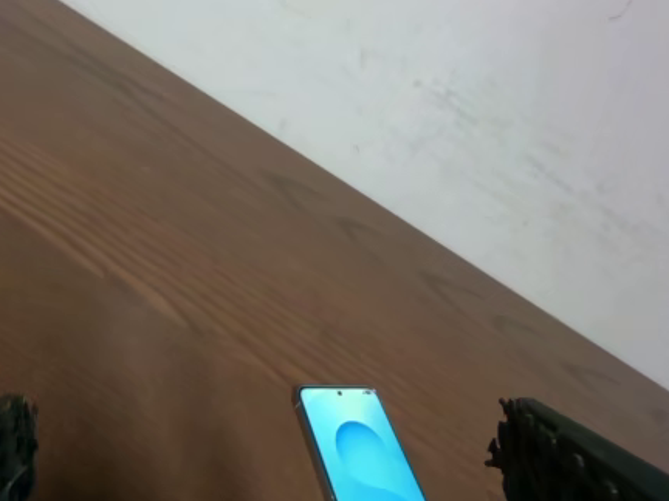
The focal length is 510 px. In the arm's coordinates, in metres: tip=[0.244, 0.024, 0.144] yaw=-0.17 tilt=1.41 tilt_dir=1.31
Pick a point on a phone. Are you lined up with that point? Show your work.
Phone: pixel (373, 494)
Where the gripper would land if it went straight down: below the image
Offset right in the image ≈ 0.156 m
Offset up in the image ≈ 0.091 m
Image right, in the arm's axes = (cos(yaw), sin(yaw)) = (cos(-0.17), sin(-0.17)) = (0.986, -0.169)
Image up, in the arm's axes = (-sin(yaw), cos(yaw)) = (0.169, 0.986)
Move = offset right * image right + offset up * image up = 0.156 * (0.986, -0.169) + 0.091 * (0.169, 0.986) = (0.169, 0.063) m
Target = tip + move = (0.244, 0.024) + (0.169, 0.063) = (0.413, 0.087) m
Length of the move = sqrt(0.169^2 + 0.063^2) = 0.180 m
Lined up (within 0.02 m)? 0.180 >= 0.02, so no
